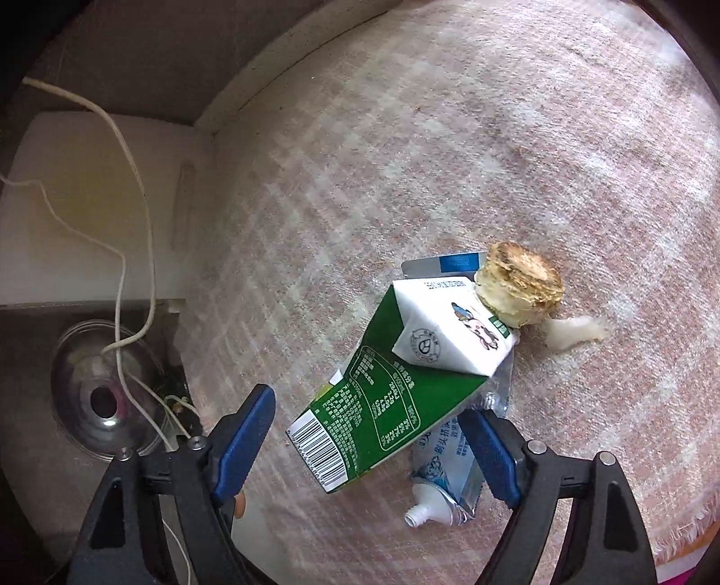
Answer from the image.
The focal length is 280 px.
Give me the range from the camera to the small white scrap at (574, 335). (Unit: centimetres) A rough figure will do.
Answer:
10 cm
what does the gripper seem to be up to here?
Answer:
it looks like it's reaching to pick up items from a small pile of trash on the cloth.
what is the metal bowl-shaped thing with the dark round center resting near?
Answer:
it's next to the white cords on the left side.
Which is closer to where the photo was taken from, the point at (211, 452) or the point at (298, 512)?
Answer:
the point at (211, 452)
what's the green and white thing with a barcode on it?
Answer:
a crumpled drink carton
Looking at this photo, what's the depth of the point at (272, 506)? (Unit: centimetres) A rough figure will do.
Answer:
26 cm
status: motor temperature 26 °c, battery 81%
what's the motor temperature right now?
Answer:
26 °c
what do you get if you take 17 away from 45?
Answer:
45 minus 17 is 28.
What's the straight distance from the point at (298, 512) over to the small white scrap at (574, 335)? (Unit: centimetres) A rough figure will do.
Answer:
29 cm
